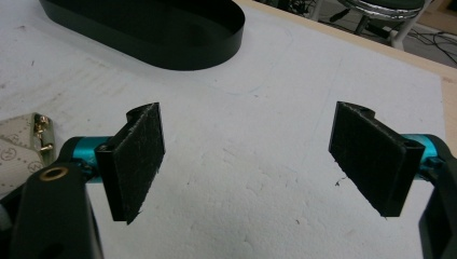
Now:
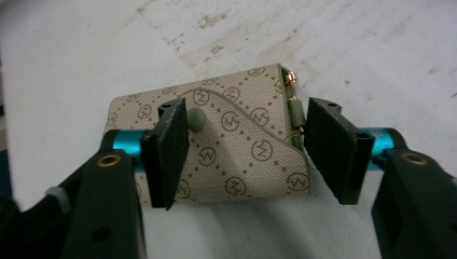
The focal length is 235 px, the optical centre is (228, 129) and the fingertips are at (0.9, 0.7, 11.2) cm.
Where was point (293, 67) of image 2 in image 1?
[55, 115]
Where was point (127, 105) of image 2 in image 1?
out of view
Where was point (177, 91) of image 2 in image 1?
out of view
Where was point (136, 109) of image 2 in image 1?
out of view
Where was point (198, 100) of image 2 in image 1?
out of view
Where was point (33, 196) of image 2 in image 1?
out of view
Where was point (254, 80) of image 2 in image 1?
[13, 122]
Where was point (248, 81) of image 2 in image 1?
[8, 123]
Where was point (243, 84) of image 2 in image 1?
[3, 124]
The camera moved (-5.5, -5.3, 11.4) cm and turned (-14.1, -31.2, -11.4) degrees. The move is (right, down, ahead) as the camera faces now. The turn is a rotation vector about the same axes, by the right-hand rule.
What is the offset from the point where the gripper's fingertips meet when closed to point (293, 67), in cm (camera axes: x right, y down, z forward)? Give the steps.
Match in image 1: (55, 115)
Lens distortion: small
With the camera's turn undone = (55, 115) rotated by (14.1, 31.2, 11.4) degrees = (213, 45)
Parallax in x = 213 − 293 = -80 px
Pixels from centre = 213 − 228 = -15 px
Depth = (focal length × move right − pixels from centre × move ahead) / parallax = (235 × (-5.5) − (-15) × 11.4) / (-80) = (-1292.5 − (-171)) / (-80) = -1121.5 / (-80) = 14.0 cm
Right of the camera = (x − centre x) × depth / focal length = (293 − 228) × 14.0 / 235 = 3.9 cm
Down from the camera = (y − centre y) × depth / focal length = (67 − 129) × 14.0 / 235 = -3.7 cm
From the fingertips = (right, down, depth) − fingertips = (3.9, -3.7, 14.0) − (0.9, 0.7, 11.2) = (3.0, -4.4, 2.8) cm
Would the fingertips close on that exact spot? no
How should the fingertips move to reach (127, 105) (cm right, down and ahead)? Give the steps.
Match in image 1: out of view, so can't triangulate
Estimated depth ≈ 13.5 cm
Right of the camera = (x − centre x) × depth / focal length = (127 − 228) × 13.5 / 235 = -5.8 cm
Down from the camera = (y − centre y) × depth / focal length = (105 − 129) × 13.5 / 235 = -1.4 cm
From the fingertips = (right, down, depth) − fingertips = (-5.8, -1.4, 13.5) − (0.9, 0.7, 11.2) = (-6.7, -2.1, 2.3) cm
Would the fingertips close on that exact spot? no
